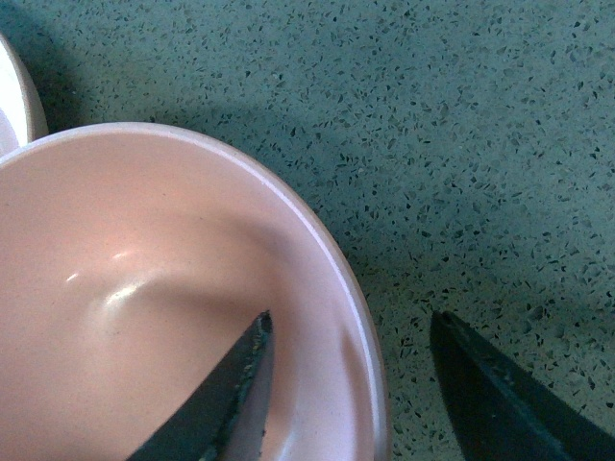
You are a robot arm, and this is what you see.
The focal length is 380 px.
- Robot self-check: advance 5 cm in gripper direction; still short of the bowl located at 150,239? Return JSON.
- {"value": false}
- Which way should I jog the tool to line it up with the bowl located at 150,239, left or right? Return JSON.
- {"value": "left"}
